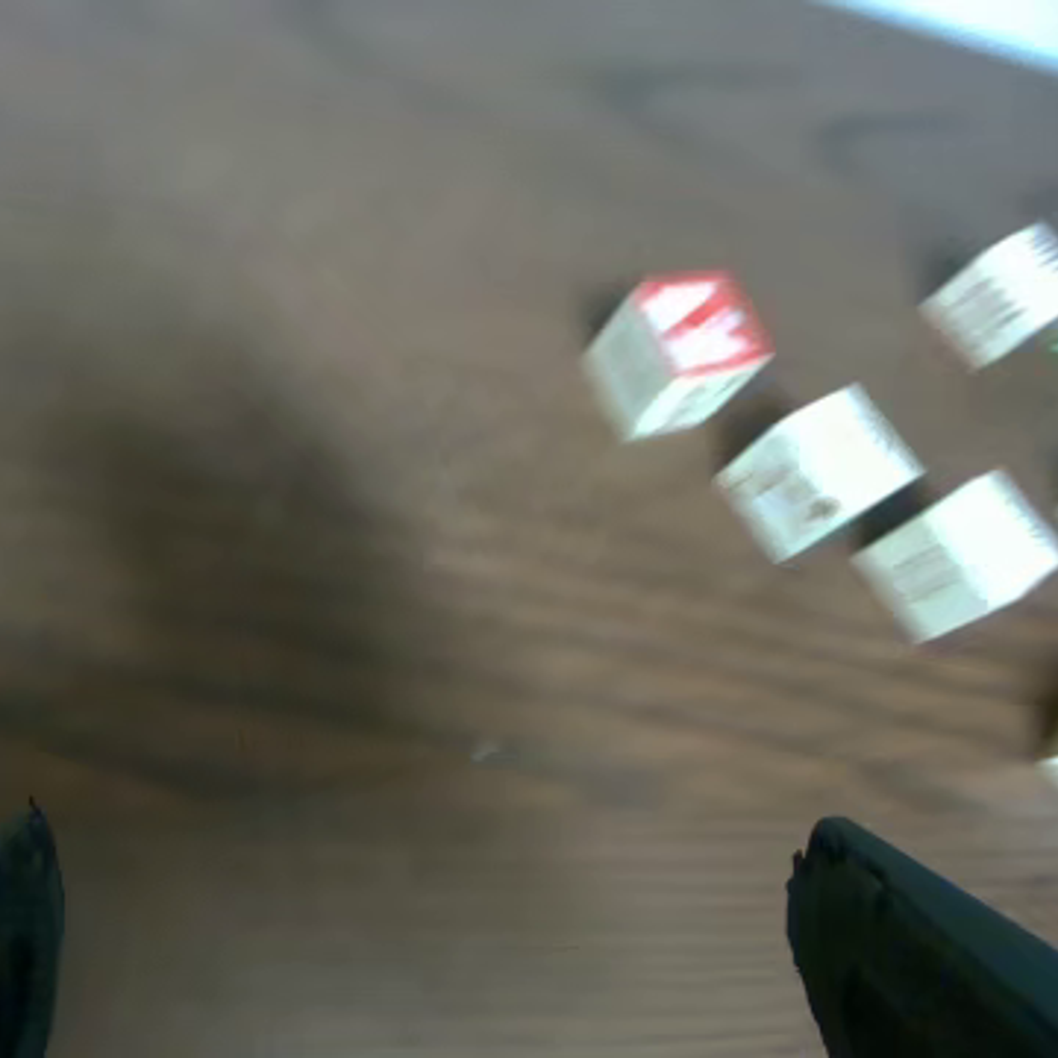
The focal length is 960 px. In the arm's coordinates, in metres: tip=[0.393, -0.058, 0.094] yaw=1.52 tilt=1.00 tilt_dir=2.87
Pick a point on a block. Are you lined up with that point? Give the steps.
Block: at (680, 348)
Where the gripper would land if it went straight down: (251, 959)
Gap right in the picture ~ 0.092 m
Gap up in the picture ~ 0.146 m
Picture right, in the arm's axes = (cos(yaw), sin(yaw)) = (cos(1.52), sin(1.52)) = (0.051, 0.999)
Picture up, in the arm's axes = (-sin(yaw), cos(yaw)) = (-0.999, 0.051)
Move = gap right * picture right + gap up * picture up = 0.092 * (0.051, 0.999) + 0.146 * (-0.999, 0.051) = (-0.141, 0.099) m
New position = tip + move = (0.393, -0.058) + (-0.141, 0.099) = (0.252, 0.041) m
Length of the move = sqrt((-0.141)**2 + 0.099**2) = 0.172 m
Lined up (within 0.02 m)? 0.172 >= 0.02, so no
